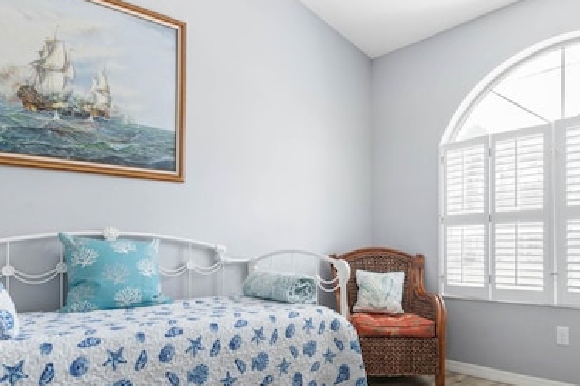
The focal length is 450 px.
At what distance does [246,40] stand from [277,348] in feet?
6.77

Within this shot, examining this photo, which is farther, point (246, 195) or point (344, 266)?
point (246, 195)

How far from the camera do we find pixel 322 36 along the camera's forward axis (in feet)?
11.8

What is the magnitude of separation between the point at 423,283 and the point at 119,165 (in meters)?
2.20

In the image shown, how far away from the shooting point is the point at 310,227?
3333 millimetres

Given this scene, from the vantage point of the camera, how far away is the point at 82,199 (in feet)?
7.88

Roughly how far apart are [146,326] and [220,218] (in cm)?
124

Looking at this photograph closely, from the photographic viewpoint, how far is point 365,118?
3.86 m

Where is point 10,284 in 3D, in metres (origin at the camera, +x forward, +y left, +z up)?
(2.15, 1.31, -0.44)

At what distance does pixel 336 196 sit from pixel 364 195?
12.8 inches

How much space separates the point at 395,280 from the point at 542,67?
5.59ft

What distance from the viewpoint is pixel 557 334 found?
257cm

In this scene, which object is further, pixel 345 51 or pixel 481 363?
pixel 345 51

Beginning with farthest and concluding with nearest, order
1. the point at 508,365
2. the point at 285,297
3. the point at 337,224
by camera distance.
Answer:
1. the point at 337,224
2. the point at 508,365
3. the point at 285,297

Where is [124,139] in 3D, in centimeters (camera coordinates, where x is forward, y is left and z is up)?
(254, 89, 27)

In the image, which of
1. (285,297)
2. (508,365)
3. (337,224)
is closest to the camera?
(285,297)

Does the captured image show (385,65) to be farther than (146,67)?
Yes

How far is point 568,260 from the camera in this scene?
8.49ft

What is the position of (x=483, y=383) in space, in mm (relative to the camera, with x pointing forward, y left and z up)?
(2755, -1264, -1246)

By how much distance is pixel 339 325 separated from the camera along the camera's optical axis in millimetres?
2165

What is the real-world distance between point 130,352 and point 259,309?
69cm

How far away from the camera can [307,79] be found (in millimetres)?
3447

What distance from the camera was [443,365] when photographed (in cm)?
264
